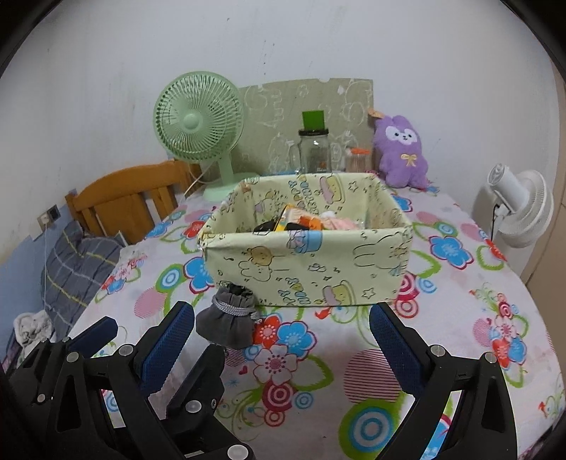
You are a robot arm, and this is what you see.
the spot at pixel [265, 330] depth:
8 inches
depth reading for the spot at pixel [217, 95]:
14 inches
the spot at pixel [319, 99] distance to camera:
20 inches
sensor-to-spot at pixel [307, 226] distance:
9 inches
